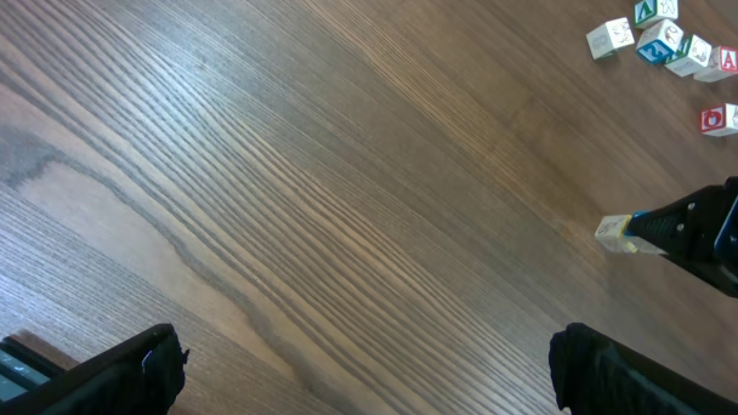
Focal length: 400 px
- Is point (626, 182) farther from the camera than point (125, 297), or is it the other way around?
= point (626, 182)
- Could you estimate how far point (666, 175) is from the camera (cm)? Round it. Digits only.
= 46
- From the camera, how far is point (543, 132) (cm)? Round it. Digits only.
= 42
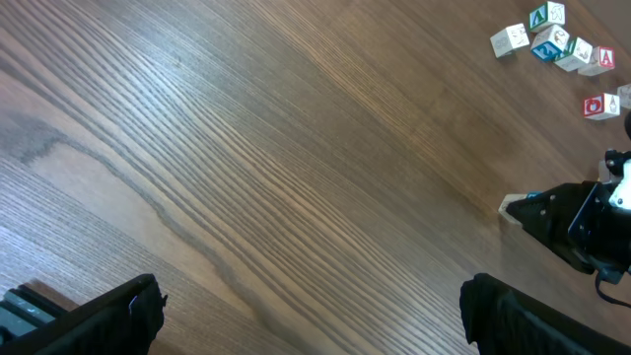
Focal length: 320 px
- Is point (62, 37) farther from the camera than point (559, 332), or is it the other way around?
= point (62, 37)
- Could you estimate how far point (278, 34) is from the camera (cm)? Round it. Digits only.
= 37
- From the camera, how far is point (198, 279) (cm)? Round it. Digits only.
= 32
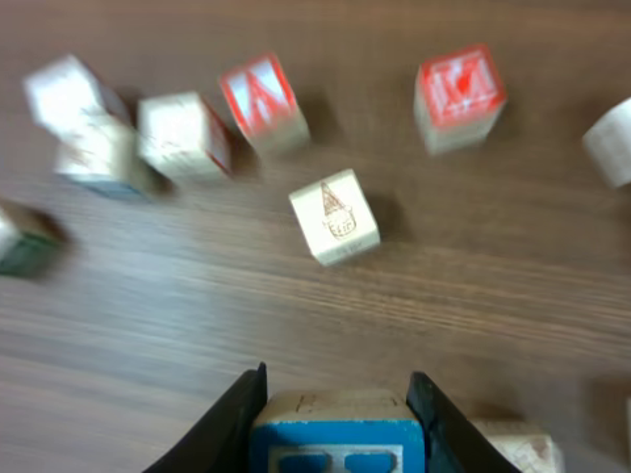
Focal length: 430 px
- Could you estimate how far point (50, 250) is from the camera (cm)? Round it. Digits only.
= 25
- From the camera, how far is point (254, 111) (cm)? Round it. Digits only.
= 21
